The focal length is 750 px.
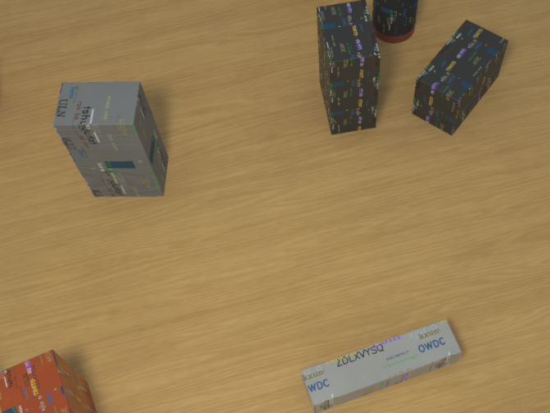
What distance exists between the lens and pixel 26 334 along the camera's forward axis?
0.945 metres

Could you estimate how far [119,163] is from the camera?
0.955 m

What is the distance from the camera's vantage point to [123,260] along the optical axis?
985 mm

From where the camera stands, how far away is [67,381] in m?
0.808

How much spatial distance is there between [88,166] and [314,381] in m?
0.392

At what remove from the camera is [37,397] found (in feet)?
2.549

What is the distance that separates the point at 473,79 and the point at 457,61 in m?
0.037

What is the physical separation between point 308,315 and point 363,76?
30.7cm

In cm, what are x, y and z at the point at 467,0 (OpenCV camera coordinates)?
(29.8, -31.8, 115.4)

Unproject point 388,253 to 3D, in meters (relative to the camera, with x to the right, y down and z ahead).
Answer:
(0.145, 0.060, 0.959)

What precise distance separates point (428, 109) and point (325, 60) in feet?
0.549

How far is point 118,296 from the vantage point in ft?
3.152

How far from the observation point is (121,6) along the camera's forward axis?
1201 mm

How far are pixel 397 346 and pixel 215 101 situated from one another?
1.486 ft

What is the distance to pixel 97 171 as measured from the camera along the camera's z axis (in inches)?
38.38

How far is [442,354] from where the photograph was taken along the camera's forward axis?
2.795 feet

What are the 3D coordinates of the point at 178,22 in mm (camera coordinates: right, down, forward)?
(-150, -285, 1177)
